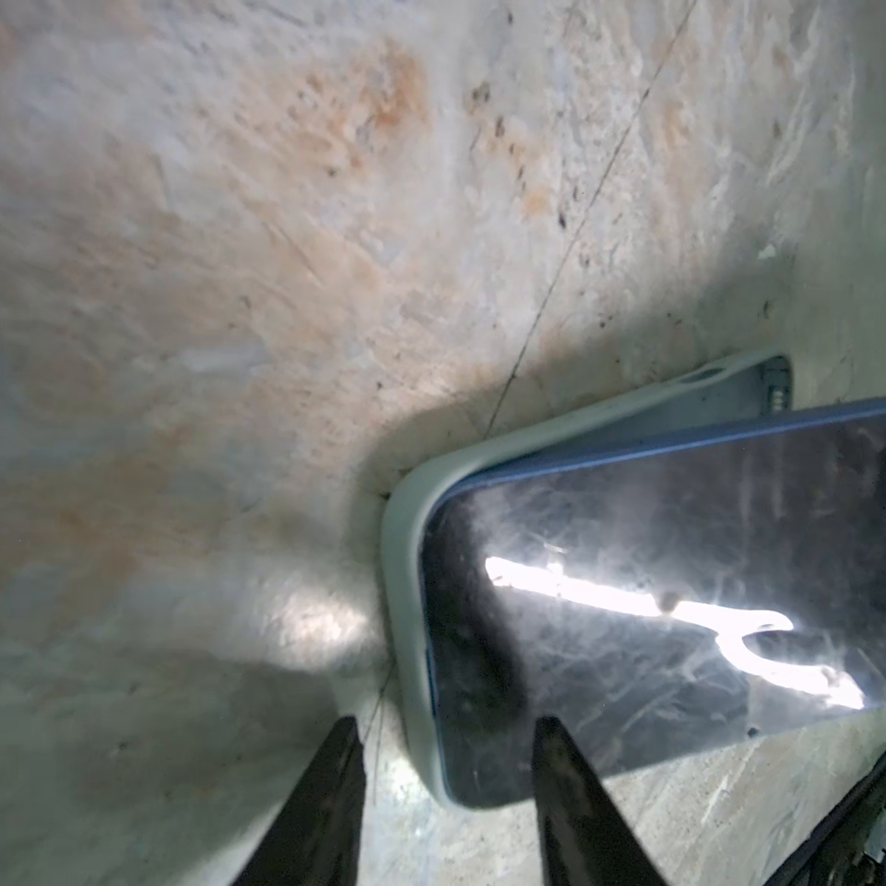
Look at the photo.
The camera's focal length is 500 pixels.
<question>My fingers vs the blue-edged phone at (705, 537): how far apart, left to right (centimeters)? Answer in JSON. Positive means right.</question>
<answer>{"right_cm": 6}</answer>
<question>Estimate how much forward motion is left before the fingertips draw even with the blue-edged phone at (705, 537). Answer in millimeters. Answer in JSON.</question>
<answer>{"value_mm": 23}</answer>
